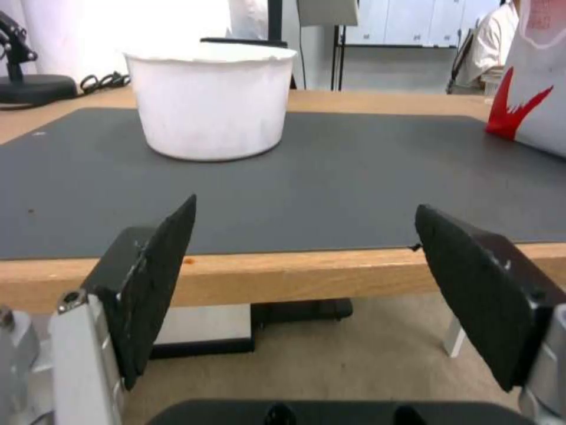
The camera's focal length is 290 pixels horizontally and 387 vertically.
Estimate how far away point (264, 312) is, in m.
1.24
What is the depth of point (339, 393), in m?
1.03
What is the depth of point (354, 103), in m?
0.68
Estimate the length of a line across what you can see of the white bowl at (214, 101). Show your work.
Real size ≈ 18.4 cm
Opposite edges: (137, 101), (286, 101)
Size in pixels = 286 − 137 = 149 px
